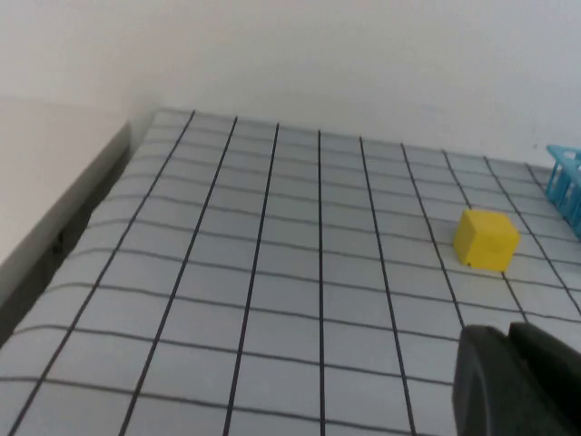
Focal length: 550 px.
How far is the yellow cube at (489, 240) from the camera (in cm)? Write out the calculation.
Real size ≈ 4.7 cm
Edge pixels: (456, 231), (515, 248)
Size in pixels = √((515 - 456)² + (248 - 231)²) = 61 px
Depth = focal length × real size / size in pixels = 550 × 4.7 / 61 = 42.4 cm
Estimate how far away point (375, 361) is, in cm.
33.5
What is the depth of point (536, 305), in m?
0.417
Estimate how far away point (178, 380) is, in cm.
29.8
